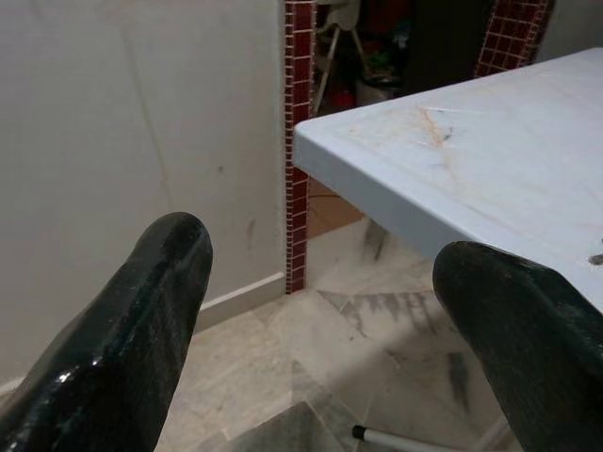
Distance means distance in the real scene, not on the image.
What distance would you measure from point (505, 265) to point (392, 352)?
3.187 feet

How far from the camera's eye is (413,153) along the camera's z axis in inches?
14.58

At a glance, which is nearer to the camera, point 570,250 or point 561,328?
point 561,328

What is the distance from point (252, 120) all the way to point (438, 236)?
0.631 metres

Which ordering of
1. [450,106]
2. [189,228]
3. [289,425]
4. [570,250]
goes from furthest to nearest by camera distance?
1. [289,425]
2. [450,106]
3. [570,250]
4. [189,228]

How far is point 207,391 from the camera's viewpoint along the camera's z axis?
90.1cm

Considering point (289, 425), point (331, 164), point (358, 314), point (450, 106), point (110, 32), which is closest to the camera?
point (331, 164)

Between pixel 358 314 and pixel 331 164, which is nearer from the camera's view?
pixel 331 164

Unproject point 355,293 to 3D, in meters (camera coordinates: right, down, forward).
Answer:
(0.155, 0.207, 1.138)

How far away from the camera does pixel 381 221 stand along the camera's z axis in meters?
0.342

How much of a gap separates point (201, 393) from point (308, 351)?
0.911 ft

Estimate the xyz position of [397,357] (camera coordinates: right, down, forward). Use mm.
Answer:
(238, 340, 968)

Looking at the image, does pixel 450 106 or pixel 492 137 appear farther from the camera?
pixel 450 106

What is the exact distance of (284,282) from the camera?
1112mm

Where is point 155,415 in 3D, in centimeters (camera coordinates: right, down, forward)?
(-2.7, 3.5, 6.9)

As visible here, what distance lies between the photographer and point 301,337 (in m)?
1.017

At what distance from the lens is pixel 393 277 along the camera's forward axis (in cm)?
119.3

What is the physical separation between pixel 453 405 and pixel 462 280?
93.0 cm

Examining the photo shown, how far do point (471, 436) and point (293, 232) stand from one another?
621 millimetres

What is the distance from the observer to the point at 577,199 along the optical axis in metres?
0.313

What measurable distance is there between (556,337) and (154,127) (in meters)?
0.780

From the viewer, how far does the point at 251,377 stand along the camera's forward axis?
92.9 cm

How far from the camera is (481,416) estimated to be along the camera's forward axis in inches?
33.54
